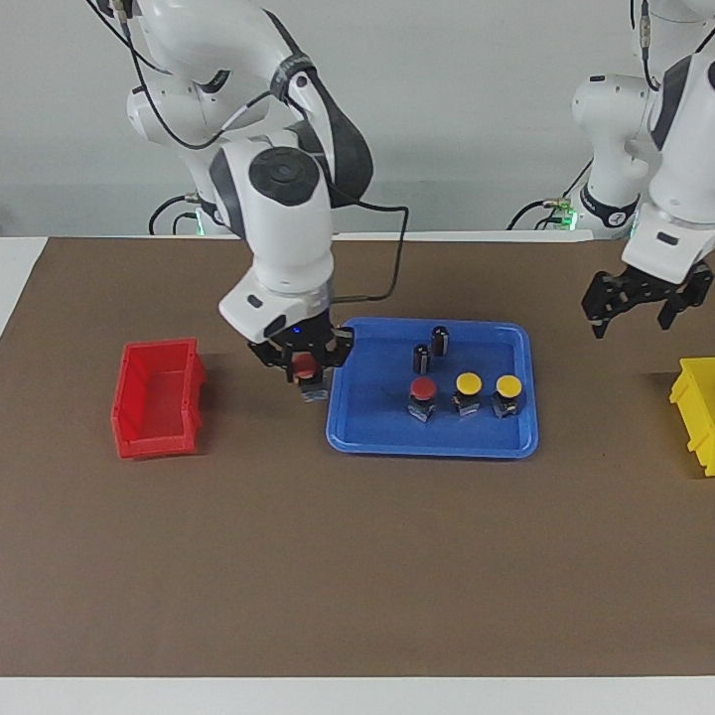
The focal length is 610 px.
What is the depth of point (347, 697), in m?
0.766
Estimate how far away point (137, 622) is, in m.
0.812
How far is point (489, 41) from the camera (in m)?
1.549
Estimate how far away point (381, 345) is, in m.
1.085
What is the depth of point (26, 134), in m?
1.707
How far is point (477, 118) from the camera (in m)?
1.729
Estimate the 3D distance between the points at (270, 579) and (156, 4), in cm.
72.7
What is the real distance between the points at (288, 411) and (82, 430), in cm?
32.6
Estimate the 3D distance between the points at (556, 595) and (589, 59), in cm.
136.9
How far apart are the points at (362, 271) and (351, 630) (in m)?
0.646
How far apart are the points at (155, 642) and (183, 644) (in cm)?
3.8
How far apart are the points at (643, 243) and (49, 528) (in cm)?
88.5
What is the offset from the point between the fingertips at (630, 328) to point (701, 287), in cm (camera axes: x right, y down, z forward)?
6.4, -4.6, -6.3
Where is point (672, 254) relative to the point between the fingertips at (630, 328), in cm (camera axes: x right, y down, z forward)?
-2.4, -6.4, -19.0
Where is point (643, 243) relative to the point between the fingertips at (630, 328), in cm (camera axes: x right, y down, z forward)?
-4.9, -7.6, -18.2
